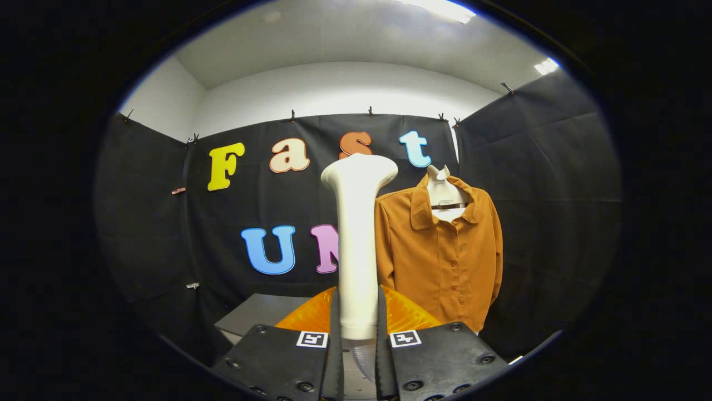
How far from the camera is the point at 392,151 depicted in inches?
42.05

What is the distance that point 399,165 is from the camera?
1067mm

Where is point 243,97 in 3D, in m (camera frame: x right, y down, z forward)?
(-0.897, -0.975, 0.924)

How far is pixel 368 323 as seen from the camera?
3.81 inches

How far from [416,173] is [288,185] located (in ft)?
2.531

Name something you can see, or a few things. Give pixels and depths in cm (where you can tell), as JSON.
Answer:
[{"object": "orange button-up shirt", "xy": [445, 250], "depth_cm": 45.2}, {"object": "white hanger form", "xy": [443, 192]}, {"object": "white garment steamer", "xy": [357, 240], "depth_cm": 13.6}]

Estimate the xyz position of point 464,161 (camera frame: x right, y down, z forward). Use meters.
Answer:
(0.766, -0.393, 1.138)

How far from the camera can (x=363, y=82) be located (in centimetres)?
110.8

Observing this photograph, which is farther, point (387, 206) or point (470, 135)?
point (470, 135)

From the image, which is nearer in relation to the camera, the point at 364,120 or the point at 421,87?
the point at 364,120

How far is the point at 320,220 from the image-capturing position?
965mm

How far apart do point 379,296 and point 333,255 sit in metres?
0.890

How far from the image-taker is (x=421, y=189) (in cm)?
48.1

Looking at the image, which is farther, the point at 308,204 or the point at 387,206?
the point at 308,204

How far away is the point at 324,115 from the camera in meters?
1.011

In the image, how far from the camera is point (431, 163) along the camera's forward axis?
1.119 metres

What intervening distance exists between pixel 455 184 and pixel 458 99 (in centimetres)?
148.2

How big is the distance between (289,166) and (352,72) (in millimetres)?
1088
